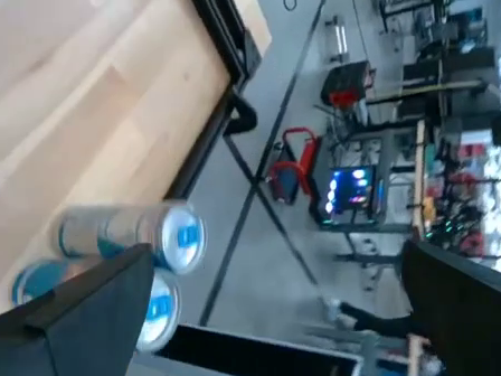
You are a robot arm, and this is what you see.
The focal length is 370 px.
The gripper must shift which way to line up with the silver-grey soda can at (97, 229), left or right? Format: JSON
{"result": "left"}
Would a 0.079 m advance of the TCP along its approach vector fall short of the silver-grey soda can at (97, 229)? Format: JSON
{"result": true}
